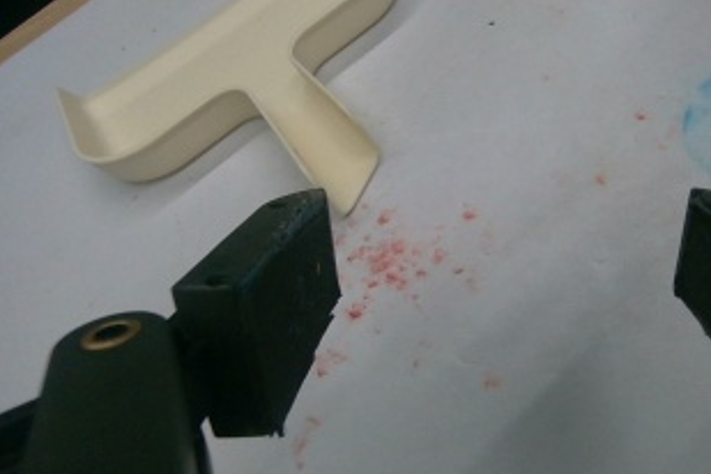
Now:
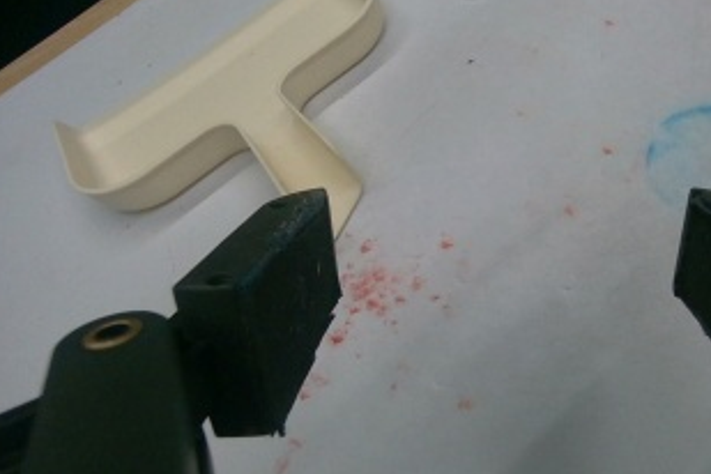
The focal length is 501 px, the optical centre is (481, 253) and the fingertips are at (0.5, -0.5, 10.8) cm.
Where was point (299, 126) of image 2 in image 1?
[313, 92]
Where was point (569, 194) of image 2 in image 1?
[600, 162]
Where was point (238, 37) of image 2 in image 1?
[245, 1]
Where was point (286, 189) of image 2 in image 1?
[300, 157]
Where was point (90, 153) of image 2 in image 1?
[95, 120]
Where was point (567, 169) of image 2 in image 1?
[597, 136]
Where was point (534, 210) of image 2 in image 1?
[563, 179]
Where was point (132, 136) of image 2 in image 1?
[137, 104]
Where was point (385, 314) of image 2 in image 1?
[405, 287]
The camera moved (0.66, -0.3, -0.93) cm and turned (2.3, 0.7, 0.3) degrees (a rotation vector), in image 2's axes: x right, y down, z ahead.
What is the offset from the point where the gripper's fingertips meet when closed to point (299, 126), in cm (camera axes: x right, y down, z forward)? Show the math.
In image 1: (313, 92)
Lens distortion: small
Corrected for the turn = (313, 92) rotated by (-2.3, -0.7, -0.3) degrees = (307, 114)
Shift in y = 114 - 126 = -12 px
Pixels from centre = 114 - 253 = -139 px
Depth = (focal length * move down - pixels from centre * move ahead) / shift = (501 * (-0.3) - (-139) * (-0.93)) / (-12) = (-150.3 - 129.27) / (-12) = -279.57 / (-12) = 23.3 cm
Right of the camera = (x - centre x) * depth / focal length = (299 - 481) * 23.3 / 501 = -8.5 cm
Down from the camera = (y - centre y) * depth / focal length = (126 - 253) * 23.3 / 501 = -5.9 cm
Offset = (right, down, depth) - fingertips = (-8.5, -5.9, 23.3) - (0.5, -0.5, 10.8) = (-9.0, -5.4, 12.5) cm
Between the fingers? no
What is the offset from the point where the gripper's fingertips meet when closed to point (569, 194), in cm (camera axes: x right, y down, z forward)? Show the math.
In image 1: (600, 162)
Lens distortion: small
Corrected for the turn = (600, 162) rotated by (-2.3, -0.7, -0.3) degrees = (592, 182)
Shift in x = 592 - 569 = 23 px
Pixels from centre = 592 - 481 = 111 px
Depth = (focal length * move right - pixels from centre * move ahead) / shift = (501 * 0.66 - 111 * (-0.93)) / 23 = (330.66 - (-103.23)) / 23 = 433.89 / 23 = 18.9 cm
Right of the camera = (x - centre x) * depth / focal length = (569 - 481) * 18.9 / 501 = 3.3 cm
Down from the camera = (y - centre y) * depth / focal length = (194 - 253) * 18.9 / 501 = -2.2 cm
Offset = (right, down, depth) - fingertips = (3.3, -2.2, 18.9) - (0.5, -0.5, 10.8) = (2.8, -1.7, 8.1) cm
Between the fingers? no
